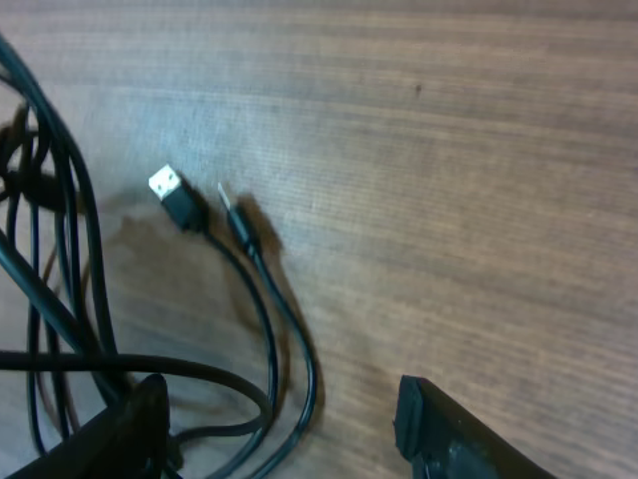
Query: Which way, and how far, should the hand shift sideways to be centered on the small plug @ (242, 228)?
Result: left: 19 millimeters
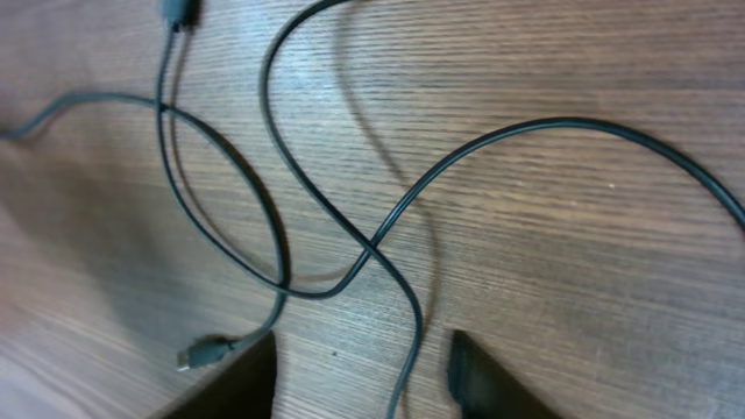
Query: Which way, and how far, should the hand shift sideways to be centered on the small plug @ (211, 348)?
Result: left: 104 millimeters
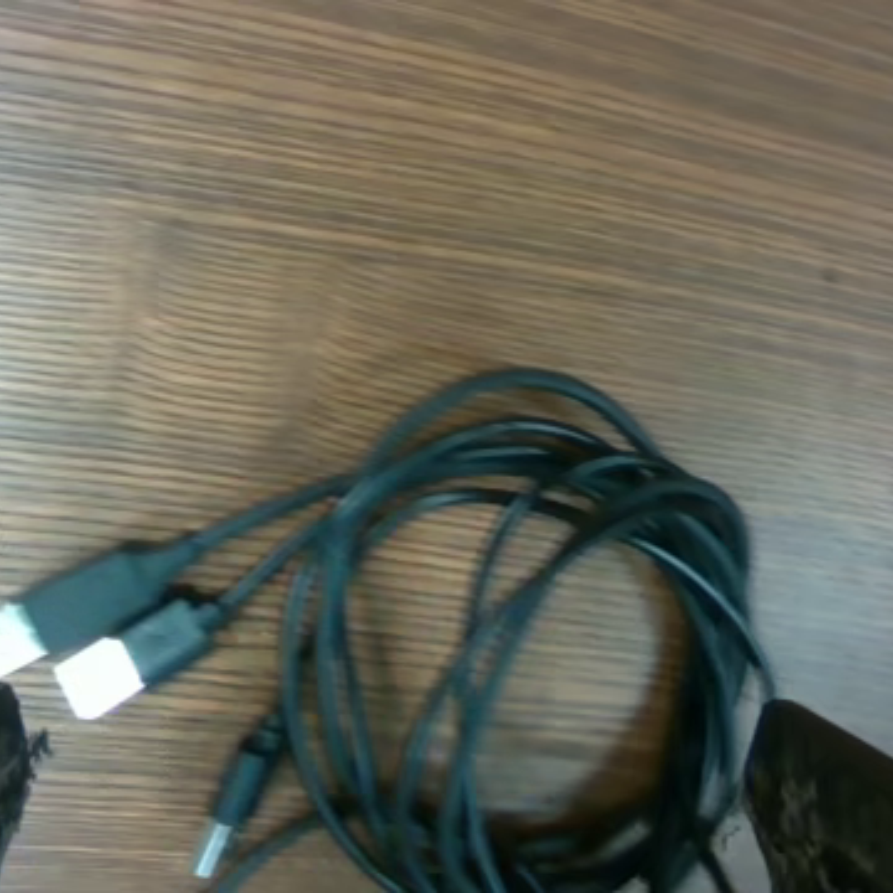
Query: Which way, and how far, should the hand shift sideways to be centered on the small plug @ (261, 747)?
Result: left: 29 millimeters
